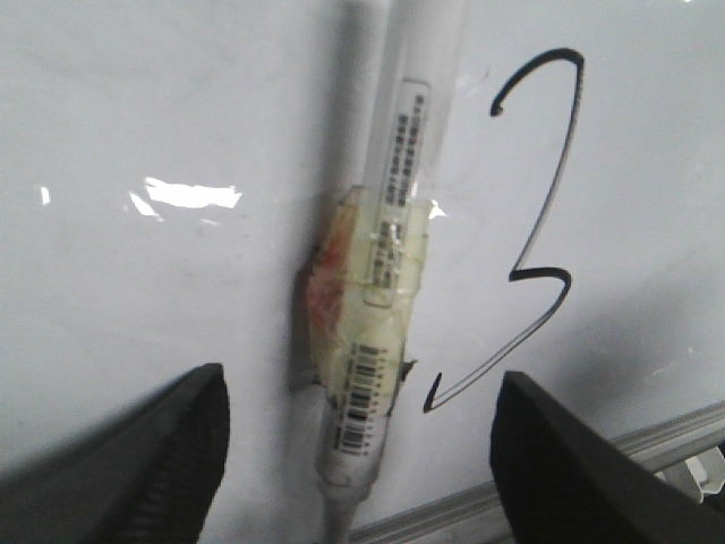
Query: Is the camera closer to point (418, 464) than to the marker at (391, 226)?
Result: no
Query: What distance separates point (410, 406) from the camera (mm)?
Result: 164
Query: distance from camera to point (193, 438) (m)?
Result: 0.092
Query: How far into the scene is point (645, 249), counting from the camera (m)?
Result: 0.204
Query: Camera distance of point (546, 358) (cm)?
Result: 18.9
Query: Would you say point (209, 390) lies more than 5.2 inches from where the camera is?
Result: no
